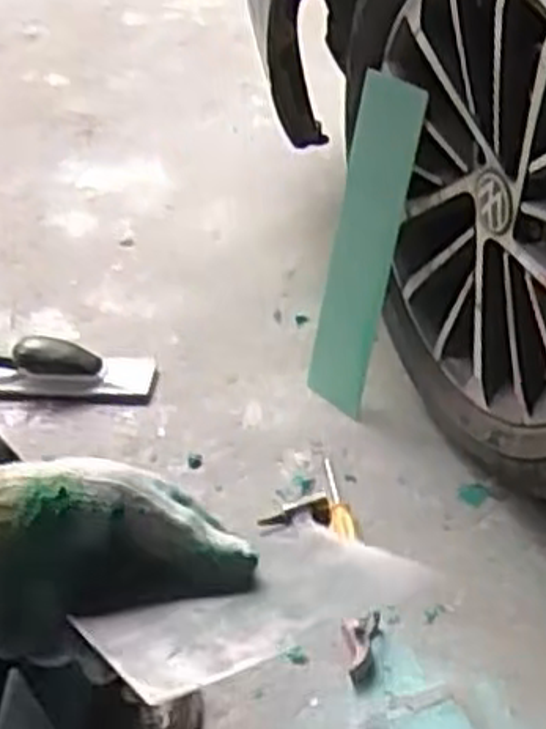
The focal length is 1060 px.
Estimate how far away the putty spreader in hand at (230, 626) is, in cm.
42.4
